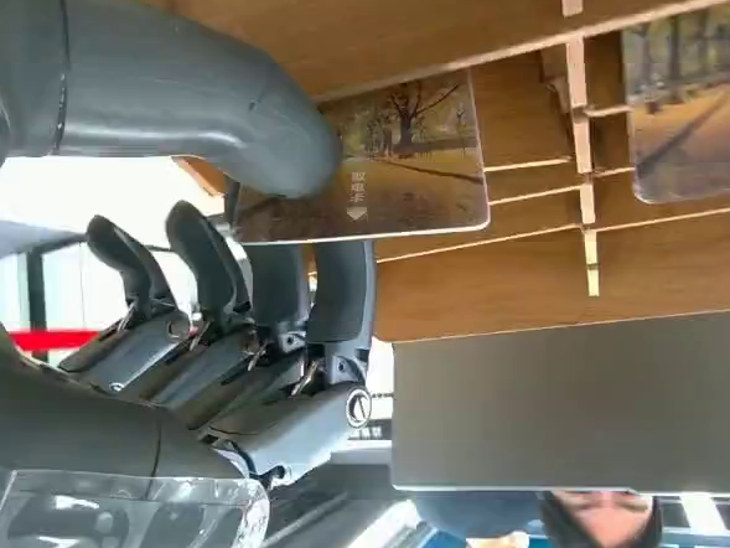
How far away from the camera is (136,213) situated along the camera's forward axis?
1.526 feet

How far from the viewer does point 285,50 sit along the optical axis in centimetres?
13.6

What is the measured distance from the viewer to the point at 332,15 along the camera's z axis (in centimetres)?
13.1

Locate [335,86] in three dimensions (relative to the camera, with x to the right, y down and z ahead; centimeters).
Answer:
(-0.8, -4.6, 13.2)

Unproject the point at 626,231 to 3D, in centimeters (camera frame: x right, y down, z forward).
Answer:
(11.3, -1.9, 24.1)

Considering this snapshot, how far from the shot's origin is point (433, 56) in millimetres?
125

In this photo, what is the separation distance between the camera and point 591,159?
0.162 m

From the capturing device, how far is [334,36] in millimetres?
132

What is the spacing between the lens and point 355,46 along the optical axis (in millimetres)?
130

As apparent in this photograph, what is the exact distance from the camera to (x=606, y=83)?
0.141 meters

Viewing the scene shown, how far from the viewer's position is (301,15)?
133mm
